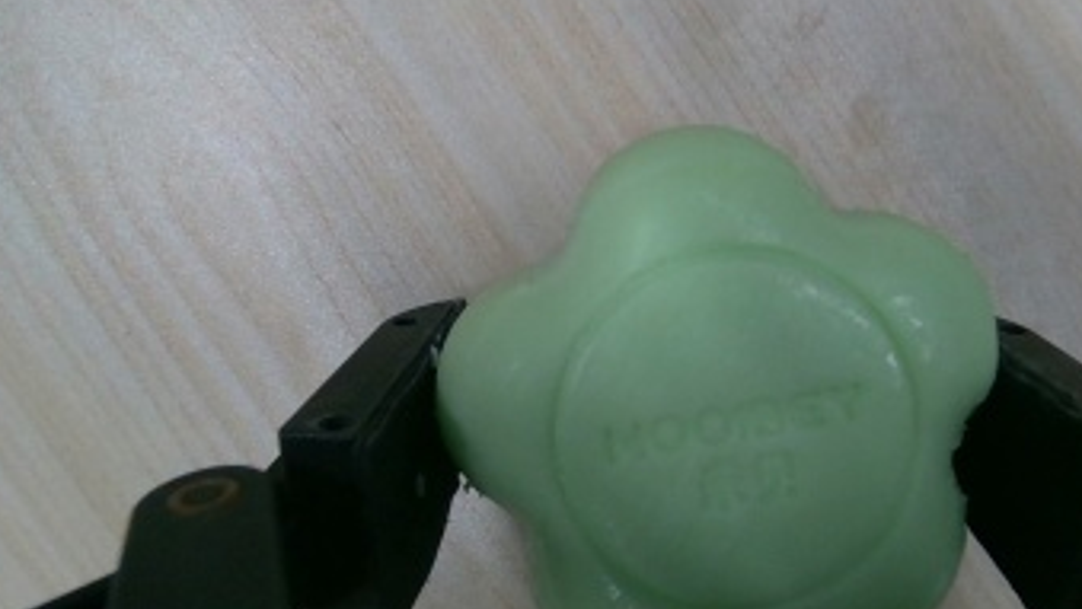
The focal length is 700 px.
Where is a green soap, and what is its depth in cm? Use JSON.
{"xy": [716, 381], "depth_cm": 6.1}
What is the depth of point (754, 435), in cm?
6.1
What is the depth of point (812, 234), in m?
0.063
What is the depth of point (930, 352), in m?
0.064
